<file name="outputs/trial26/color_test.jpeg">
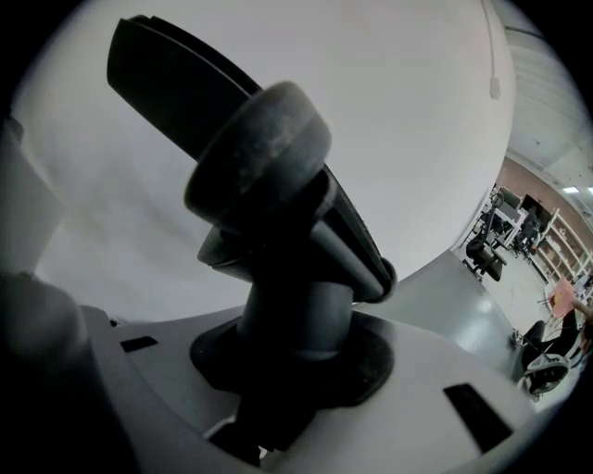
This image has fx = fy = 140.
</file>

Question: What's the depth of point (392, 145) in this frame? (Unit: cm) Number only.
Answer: 21.7

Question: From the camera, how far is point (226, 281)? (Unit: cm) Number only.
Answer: 29.6

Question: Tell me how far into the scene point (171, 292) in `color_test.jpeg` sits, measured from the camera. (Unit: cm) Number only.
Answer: 26.2

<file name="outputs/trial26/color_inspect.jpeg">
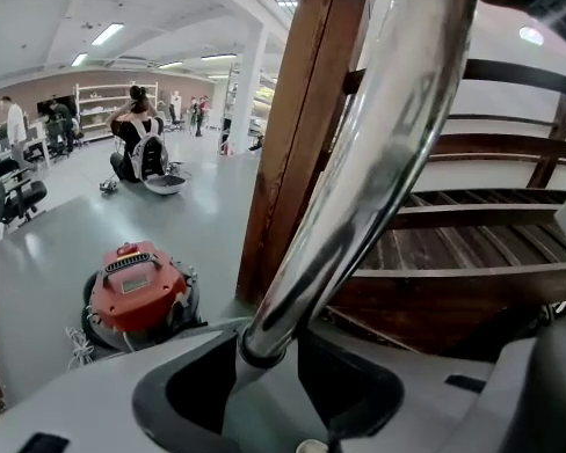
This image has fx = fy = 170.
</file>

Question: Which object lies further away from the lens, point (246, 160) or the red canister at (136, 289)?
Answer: point (246, 160)

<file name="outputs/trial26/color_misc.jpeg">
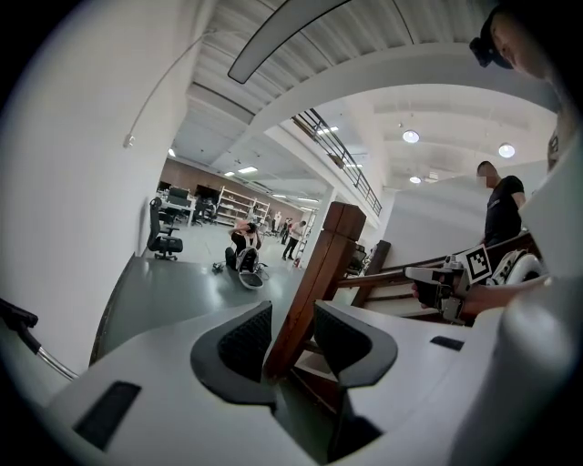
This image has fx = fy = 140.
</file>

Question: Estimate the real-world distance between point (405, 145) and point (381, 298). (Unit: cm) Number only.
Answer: 617.5

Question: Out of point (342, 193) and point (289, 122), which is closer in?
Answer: point (289, 122)

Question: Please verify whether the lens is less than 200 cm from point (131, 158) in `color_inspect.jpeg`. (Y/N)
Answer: Y

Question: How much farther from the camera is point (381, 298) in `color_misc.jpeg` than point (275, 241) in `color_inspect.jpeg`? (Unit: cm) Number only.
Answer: 88.0

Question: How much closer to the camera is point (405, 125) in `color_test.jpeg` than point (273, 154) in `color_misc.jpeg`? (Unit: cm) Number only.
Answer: 300.9

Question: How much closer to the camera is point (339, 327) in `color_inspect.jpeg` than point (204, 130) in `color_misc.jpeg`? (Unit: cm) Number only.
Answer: 169.4

